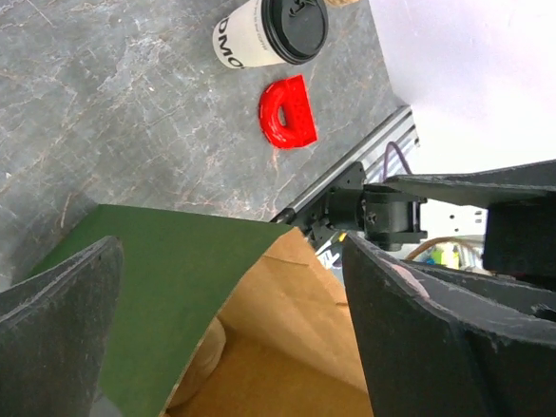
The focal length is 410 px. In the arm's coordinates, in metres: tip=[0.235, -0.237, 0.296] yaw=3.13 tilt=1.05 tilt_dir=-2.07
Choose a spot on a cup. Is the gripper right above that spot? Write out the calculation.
Cup: pixel (272, 32)
Spot straight below the gripper: (33, 210)
Error right in the image: about 0.194 m
Error up in the image: about 0.172 m
Image right, in the arm's axes = (cos(yaw), sin(yaw)) = (cos(3.13), sin(3.13)) = (-1.000, 0.012)
Image up, in the arm's axes = (-sin(yaw), cos(yaw)) = (-0.012, -1.000)
Move = error right * image right + error up * image up = 0.194 * (-1.000, 0.012) + 0.172 * (-0.012, -1.000) = (-0.196, -0.170) m
Target = tip + move = (0.235, -0.237) + (-0.196, -0.170) = (0.039, -0.407) m
Length of the move = sqrt((-0.196)^2 + (-0.170)^2) = 0.259 m
Lined up (within 0.02 m)? 0.259 >= 0.02, so no
